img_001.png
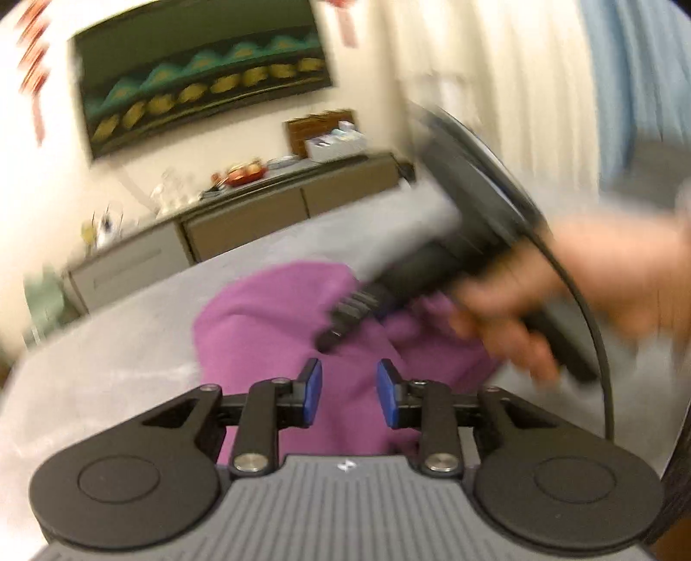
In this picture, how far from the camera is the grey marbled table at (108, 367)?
31 cm
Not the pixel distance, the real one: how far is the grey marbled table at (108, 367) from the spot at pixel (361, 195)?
139 cm
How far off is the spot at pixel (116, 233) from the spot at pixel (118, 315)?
106 cm
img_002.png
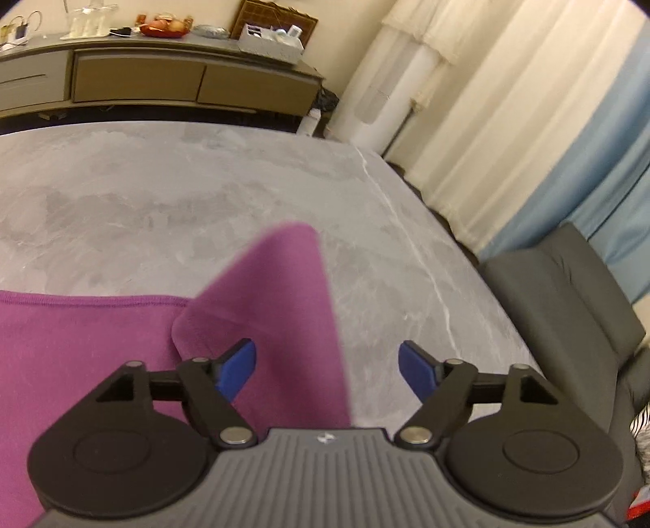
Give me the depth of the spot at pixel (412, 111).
144 cm
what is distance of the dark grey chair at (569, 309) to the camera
67 cm
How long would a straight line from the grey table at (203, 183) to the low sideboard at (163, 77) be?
93 cm
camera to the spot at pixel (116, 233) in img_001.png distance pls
118 cm
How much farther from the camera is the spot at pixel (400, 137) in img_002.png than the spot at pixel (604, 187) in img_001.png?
42 cm
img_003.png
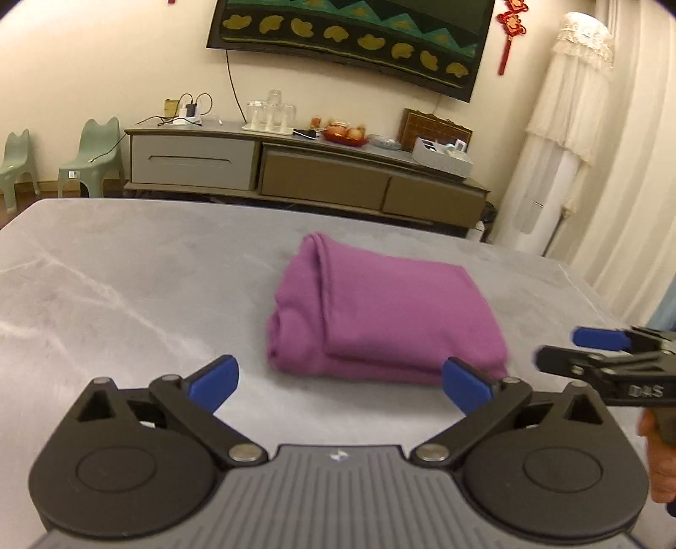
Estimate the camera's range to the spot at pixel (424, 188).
133 cm
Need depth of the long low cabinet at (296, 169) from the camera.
120 cm
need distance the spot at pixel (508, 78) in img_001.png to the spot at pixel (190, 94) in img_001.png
161 cm
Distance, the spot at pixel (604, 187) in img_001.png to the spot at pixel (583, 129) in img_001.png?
29 cm
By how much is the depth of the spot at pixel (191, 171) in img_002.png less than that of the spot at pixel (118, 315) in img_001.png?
14 cm
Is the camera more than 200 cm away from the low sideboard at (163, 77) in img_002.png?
no
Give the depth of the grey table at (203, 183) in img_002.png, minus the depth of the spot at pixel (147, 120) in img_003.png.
-82 cm
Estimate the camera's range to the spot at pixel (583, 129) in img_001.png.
108 cm
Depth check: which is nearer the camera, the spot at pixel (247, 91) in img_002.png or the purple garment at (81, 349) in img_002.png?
the purple garment at (81, 349) in img_002.png
